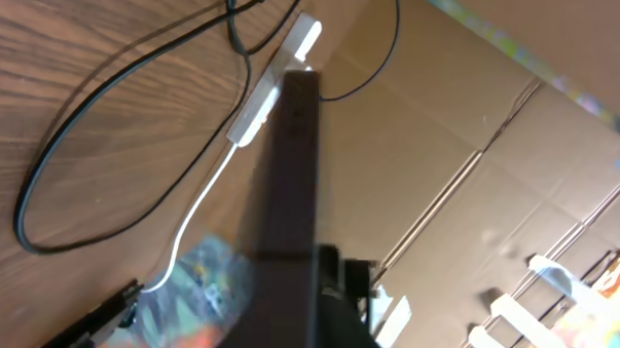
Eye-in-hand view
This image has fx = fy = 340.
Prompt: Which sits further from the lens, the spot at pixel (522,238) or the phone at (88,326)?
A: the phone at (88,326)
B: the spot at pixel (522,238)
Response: B

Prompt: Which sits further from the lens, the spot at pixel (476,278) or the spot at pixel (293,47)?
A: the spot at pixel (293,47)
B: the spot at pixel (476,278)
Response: B

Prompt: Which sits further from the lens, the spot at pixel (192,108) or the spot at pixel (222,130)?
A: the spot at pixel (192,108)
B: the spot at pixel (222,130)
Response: B

